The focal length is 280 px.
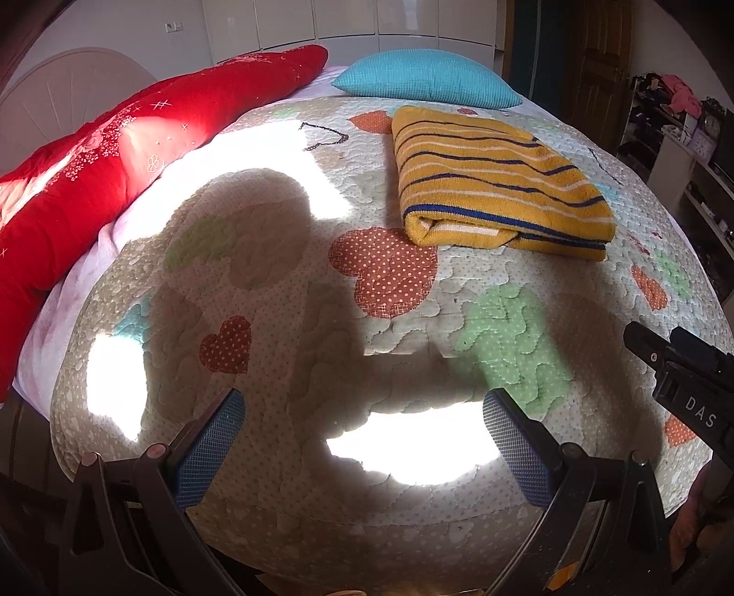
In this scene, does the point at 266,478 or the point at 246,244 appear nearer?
the point at 266,478

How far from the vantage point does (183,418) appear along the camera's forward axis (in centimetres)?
14.1

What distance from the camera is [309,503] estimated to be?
0.120m

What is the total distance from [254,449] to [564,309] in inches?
9.12

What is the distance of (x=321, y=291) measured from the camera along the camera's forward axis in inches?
7.85

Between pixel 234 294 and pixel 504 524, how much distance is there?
9.40 inches

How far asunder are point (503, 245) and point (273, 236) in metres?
0.206

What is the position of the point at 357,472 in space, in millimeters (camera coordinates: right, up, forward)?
(-3, -86, 129)

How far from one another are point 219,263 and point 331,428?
172 mm

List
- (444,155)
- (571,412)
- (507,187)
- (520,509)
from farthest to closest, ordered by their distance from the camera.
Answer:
(444,155) → (507,187) → (571,412) → (520,509)

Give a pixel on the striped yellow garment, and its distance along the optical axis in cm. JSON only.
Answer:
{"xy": [497, 183], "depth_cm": 19.6}

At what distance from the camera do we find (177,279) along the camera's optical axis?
0.215 metres

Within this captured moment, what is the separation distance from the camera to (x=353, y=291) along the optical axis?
0.652 ft

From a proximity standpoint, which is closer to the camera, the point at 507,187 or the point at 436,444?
the point at 436,444

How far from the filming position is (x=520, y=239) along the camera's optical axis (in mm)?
204

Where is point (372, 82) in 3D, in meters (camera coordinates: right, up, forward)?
(0.018, 0.491, 0.472)

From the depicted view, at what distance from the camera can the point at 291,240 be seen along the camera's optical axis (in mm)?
237

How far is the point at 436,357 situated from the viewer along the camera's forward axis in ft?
0.533

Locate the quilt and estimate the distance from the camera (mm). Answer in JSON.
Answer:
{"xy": [367, 349], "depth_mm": 169}
